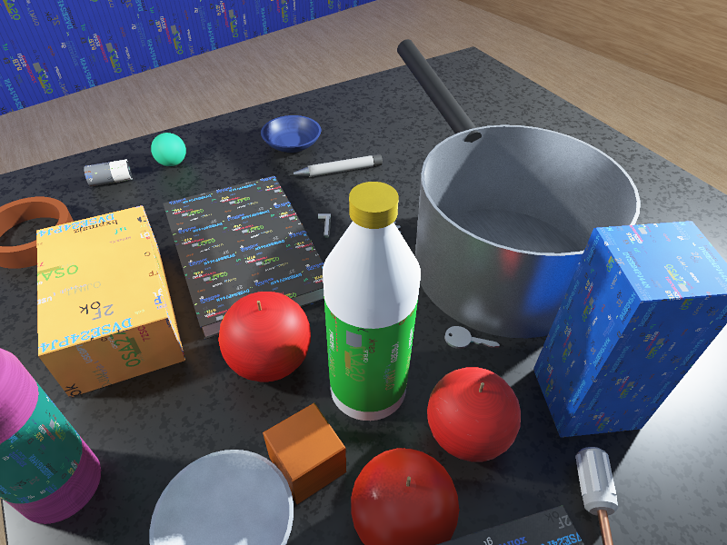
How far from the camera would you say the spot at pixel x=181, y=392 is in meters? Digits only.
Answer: 0.471
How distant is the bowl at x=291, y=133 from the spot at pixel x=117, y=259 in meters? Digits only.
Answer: 0.346
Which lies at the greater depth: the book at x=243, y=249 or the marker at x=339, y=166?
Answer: marker
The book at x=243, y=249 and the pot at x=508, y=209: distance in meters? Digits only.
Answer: 0.317
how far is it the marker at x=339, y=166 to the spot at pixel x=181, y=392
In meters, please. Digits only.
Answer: 0.353
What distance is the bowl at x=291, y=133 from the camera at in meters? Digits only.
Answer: 0.758
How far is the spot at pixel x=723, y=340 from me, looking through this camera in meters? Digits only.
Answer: 0.517
